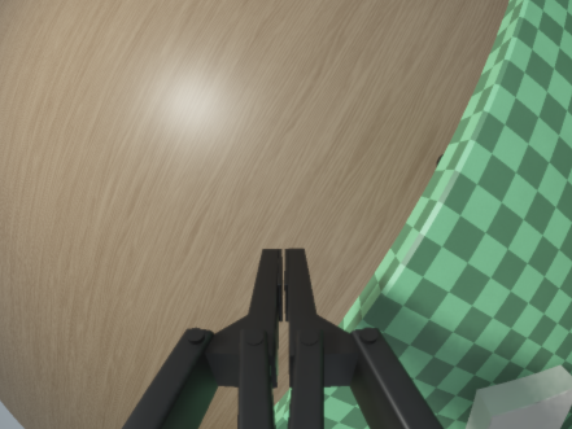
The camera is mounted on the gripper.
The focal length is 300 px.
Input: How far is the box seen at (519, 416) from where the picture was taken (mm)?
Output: Maybe 90 mm.
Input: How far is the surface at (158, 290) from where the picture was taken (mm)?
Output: Maybe 1226 mm.
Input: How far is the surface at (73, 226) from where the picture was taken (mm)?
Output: Maybe 1285 mm.
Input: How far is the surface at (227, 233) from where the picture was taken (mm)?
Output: Maybe 1128 mm.
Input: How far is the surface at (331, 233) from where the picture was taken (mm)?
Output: Maybe 1059 mm.
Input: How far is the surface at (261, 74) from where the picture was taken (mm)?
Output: Maybe 1025 mm.
